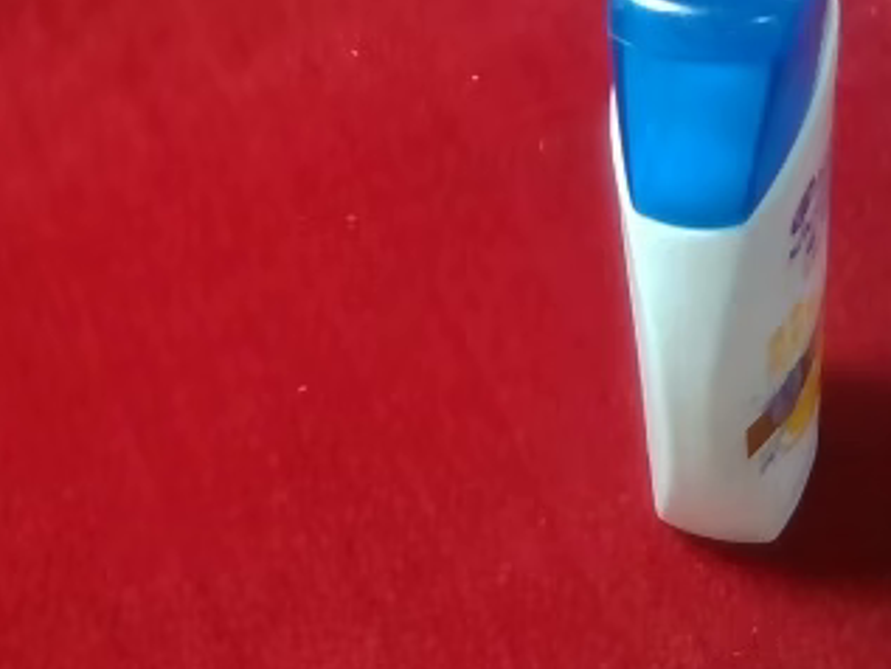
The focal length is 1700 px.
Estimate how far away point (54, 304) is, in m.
0.437
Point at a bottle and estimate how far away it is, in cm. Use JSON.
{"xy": [720, 12], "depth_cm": 24.6}
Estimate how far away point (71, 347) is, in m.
0.428
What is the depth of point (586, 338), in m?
0.395
